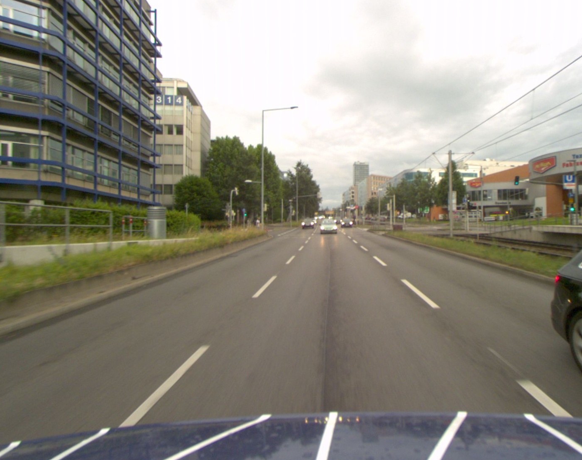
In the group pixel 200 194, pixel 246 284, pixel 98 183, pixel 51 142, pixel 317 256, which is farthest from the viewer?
pixel 200 194

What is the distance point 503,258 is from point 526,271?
28.0 ft

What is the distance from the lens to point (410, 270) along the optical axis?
37.7 ft

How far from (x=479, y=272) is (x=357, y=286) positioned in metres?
3.98

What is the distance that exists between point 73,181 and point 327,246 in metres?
17.4

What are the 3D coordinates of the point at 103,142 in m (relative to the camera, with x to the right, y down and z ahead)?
(-13.17, -6.27, 28.93)

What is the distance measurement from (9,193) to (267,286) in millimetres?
20366

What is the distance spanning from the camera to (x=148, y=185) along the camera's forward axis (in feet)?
127

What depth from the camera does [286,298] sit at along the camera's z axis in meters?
8.31

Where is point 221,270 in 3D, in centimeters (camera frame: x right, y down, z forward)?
(-234, 141, 1373)

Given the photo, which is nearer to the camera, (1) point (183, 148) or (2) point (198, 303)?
(2) point (198, 303)

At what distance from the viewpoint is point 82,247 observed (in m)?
12.2

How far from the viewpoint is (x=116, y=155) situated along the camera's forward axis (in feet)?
107

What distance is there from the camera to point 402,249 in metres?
18.9

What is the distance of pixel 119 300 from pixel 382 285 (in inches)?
240

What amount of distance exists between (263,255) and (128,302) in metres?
9.98

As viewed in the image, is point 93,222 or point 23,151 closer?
point 93,222

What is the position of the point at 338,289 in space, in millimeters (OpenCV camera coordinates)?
(1176, 1394, 8959)

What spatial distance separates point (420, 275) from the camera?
1054cm

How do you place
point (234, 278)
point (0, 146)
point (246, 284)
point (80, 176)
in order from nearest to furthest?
point (246, 284) → point (234, 278) → point (0, 146) → point (80, 176)

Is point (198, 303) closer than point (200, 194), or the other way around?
point (198, 303)

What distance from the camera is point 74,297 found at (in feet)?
27.9

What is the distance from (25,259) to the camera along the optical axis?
9.83m
